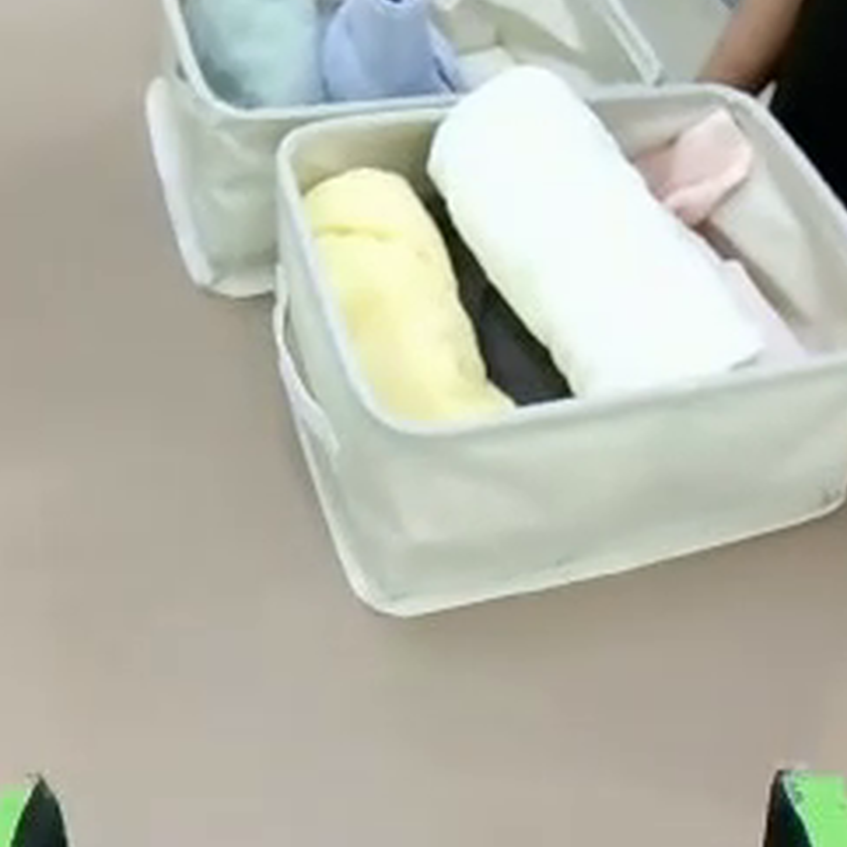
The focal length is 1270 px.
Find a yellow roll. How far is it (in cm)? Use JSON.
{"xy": [379, 246], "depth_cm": 63.4}
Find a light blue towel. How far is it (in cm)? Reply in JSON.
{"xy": [386, 54], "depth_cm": 71.6}
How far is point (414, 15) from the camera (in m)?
0.708
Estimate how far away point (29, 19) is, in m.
0.903
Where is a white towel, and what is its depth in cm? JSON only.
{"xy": [596, 267], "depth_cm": 59.0}
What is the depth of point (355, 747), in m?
0.579
